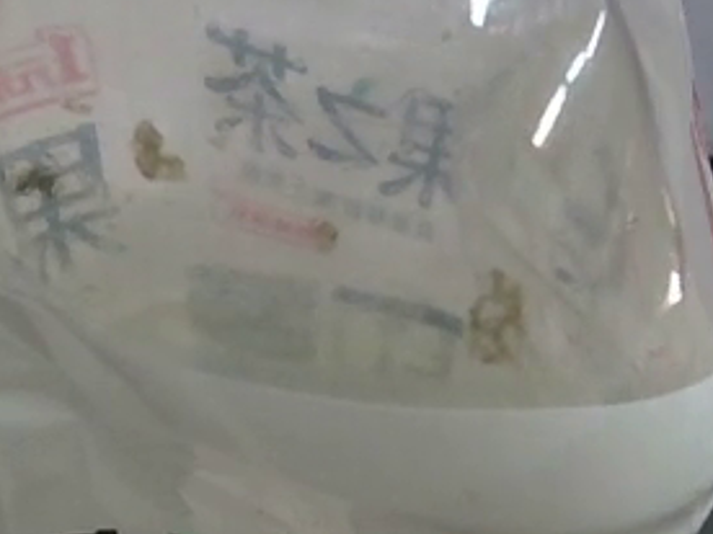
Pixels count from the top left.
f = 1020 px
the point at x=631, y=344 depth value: 6.7 cm
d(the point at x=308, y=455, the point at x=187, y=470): 1.1 cm
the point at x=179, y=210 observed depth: 6.8 cm
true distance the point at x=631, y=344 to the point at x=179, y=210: 3.1 cm
